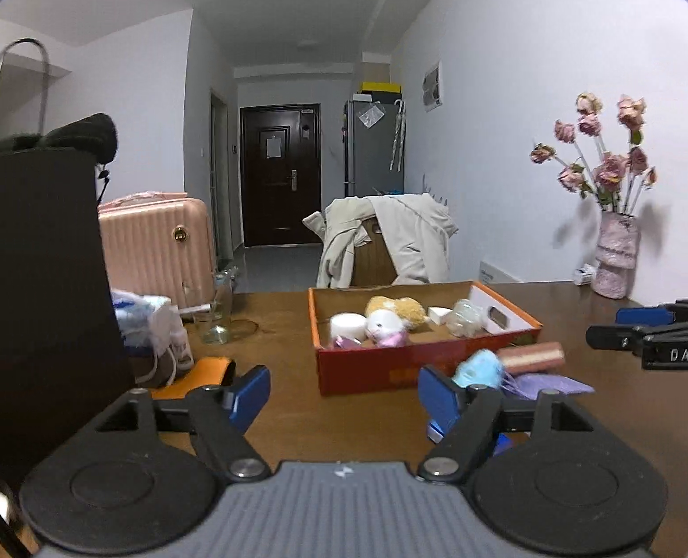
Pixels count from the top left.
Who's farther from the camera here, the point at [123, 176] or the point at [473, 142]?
The point at [123, 176]

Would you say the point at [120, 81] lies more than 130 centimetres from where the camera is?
Yes

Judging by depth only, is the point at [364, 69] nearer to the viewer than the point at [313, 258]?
Yes

